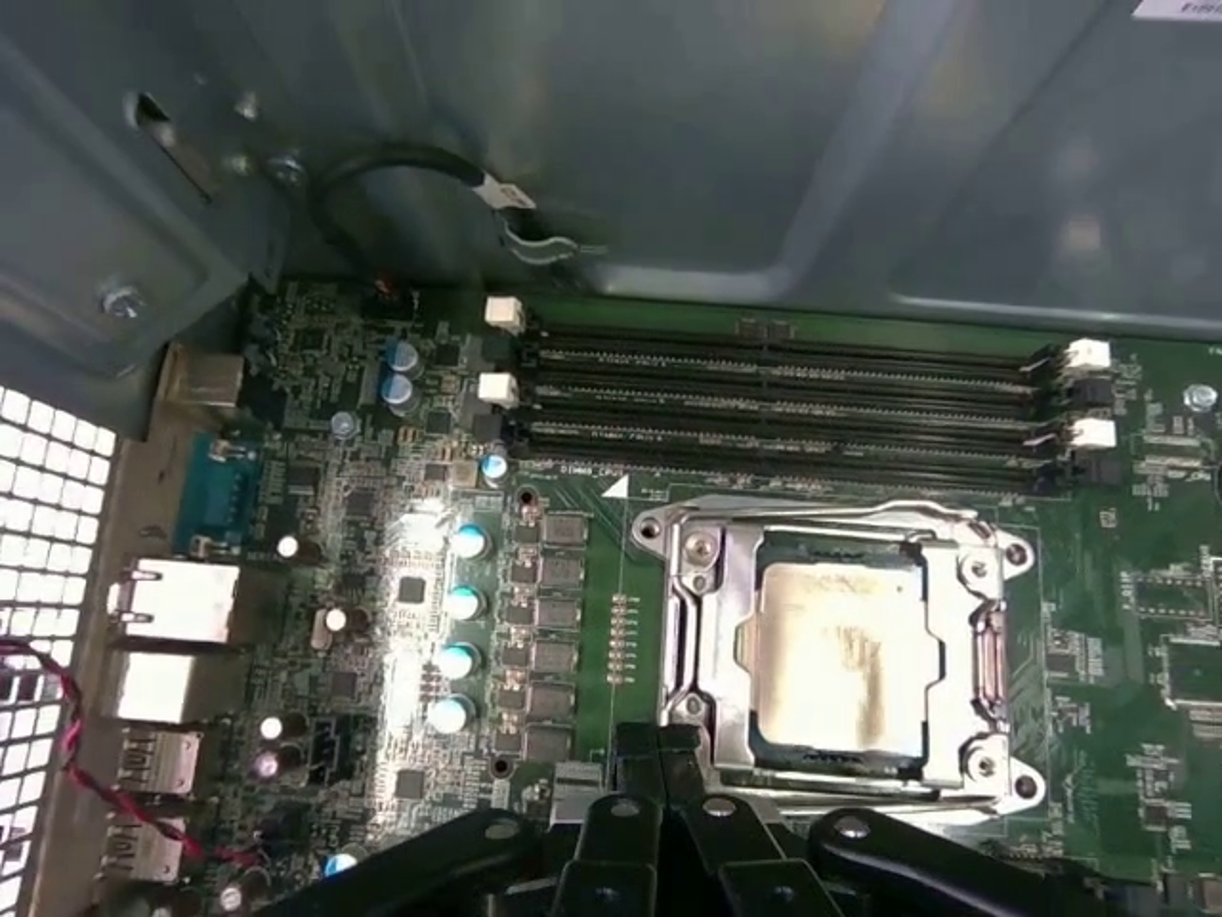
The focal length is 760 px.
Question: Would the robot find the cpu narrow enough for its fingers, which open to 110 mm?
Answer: Yes.

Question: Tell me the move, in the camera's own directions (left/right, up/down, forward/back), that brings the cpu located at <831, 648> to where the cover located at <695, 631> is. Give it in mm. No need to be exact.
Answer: Left by 32 mm, up by 3 mm, forward by 4 mm.

